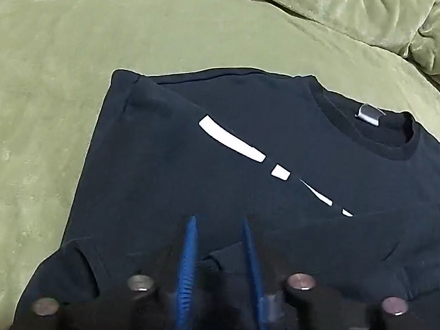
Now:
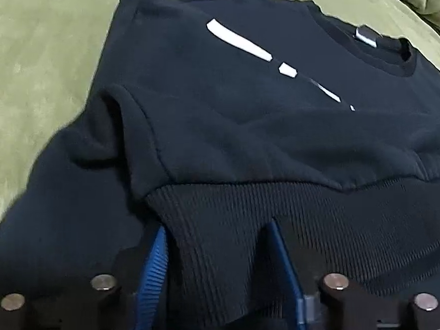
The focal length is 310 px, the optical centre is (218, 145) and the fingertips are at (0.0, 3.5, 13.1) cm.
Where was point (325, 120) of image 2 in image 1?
[312, 240]
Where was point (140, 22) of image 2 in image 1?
[129, 118]
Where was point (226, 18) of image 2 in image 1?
[220, 111]
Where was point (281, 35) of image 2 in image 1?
[278, 126]
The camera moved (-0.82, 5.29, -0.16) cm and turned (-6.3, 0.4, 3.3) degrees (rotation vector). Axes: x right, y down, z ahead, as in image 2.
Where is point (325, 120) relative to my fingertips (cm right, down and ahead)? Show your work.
Same point in image 1: (312, 240)
Lens distortion: too large to triangulate
Estimated depth ≈ 20.0 cm
Right of the camera ≈ 7.2 cm
Down from the camera ≈ -1.7 cm
Offset = (right, down, depth) − fingertips = (7.2, -1.7, 20.0) − (0.0, 3.5, 13.1) = (7.2, -5.2, 6.9) cm
Between the fingers? no
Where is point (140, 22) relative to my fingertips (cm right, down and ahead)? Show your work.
Same point in image 1: (129, 118)
Lens distortion: too large to triangulate
Estimated depth ≈ 21.9 cm
Right of the camera ≈ -5.9 cm
Down from the camera ≈ -9.4 cm
Offset = (right, down, depth) − fingertips = (-5.9, -9.4, 21.9) − (0.0, 3.5, 13.1) = (-5.9, -12.9, 8.8) cm
Between the fingers? no
